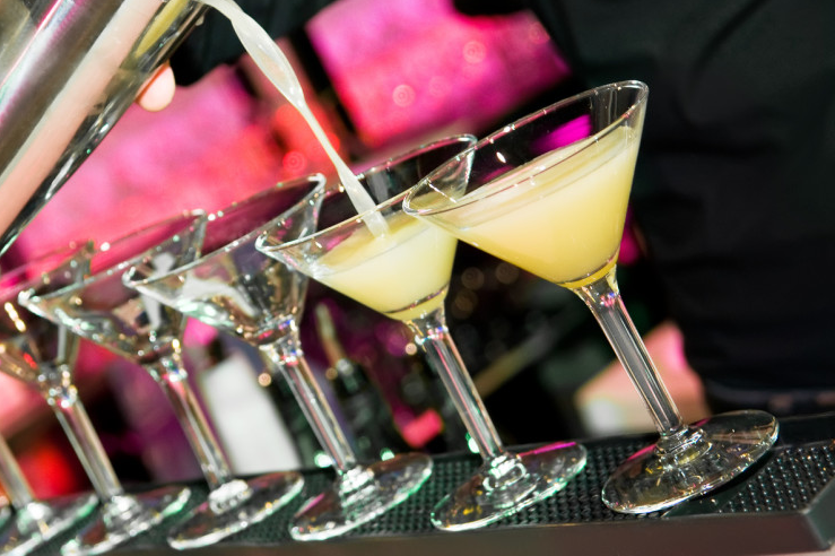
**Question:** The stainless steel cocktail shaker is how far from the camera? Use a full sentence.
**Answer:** In this image, the depth of the stainless steel cocktail shaker is roughly 0.75 metres.

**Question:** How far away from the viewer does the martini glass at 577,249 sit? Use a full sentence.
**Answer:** From the lens, the martini glass at 577,249 is about 0.67 metres away.

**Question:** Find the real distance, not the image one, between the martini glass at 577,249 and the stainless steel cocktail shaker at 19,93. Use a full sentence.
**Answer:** Taking depth into account, the martini glass at 577,249 and the stainless steel cocktail shaker at 19,93 are 0.24 metres apart.

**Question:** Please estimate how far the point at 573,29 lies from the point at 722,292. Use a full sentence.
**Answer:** The estimated distance from the point at 722,292 to the point at 573,29 is 0.16 metres.

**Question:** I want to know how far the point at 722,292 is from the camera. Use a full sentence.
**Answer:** Relative to the camera, the point at 722,292 sits at a depth of 0.95 metres.

